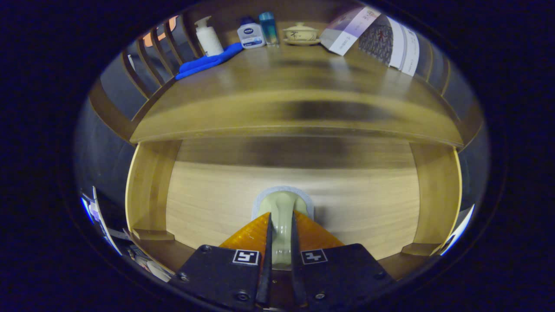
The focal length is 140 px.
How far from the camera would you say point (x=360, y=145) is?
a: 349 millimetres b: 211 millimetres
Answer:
b: 211 millimetres
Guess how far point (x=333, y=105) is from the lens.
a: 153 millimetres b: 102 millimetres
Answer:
b: 102 millimetres
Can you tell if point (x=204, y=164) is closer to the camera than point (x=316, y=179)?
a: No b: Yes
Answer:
a: No
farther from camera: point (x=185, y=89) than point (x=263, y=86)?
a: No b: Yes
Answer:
b: Yes
